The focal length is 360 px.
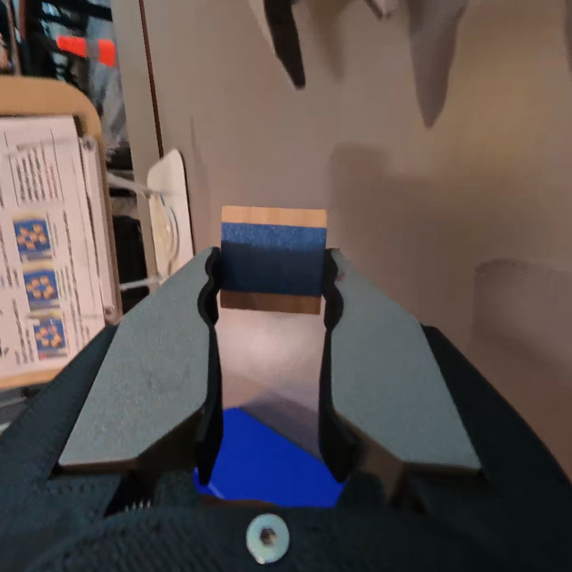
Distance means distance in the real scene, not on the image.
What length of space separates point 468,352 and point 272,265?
0.469ft

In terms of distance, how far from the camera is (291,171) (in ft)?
1.05

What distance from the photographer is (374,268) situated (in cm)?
26.0

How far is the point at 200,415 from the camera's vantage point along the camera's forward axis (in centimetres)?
7.0

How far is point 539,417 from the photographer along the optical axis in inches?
7.45

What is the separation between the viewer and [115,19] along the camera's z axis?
668 mm

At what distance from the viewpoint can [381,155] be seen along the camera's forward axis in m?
0.24

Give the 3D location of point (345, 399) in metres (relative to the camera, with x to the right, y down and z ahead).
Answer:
(0.012, 0.023, 0.075)

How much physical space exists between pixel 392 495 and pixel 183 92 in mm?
526

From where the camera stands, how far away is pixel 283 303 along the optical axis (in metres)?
0.14

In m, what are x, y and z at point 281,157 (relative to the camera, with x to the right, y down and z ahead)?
(-0.005, -0.117, 0.329)

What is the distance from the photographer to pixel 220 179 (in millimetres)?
424

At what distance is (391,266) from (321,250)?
131 millimetres

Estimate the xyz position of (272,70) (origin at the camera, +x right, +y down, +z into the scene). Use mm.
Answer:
(-13, -192, 322)

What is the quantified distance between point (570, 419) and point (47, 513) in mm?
214

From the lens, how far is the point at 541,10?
0.17m
